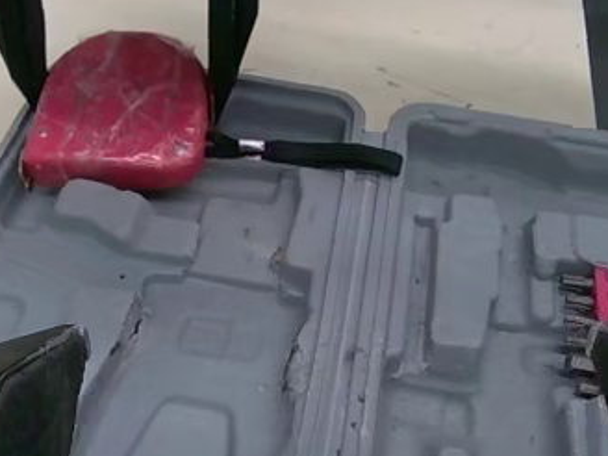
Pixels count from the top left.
<question>Estimate how far the point at column 199, row 408 lies from the point at column 442, row 367 in the physical scene. Round it.</question>
<answer>around 3 in</answer>
<question>Are the camera and the point at column 306, row 392 separated by more than 3.6 in?</question>
<answer>yep</answer>
<question>How far does the camera sit from the point at column 347, row 301? Round it.</question>
<answer>around 8 in</answer>
<question>Measure how far the point at column 43, row 258 and the point at column 306, row 392 are from each other. Round it.</question>
<answer>around 4 in</answer>
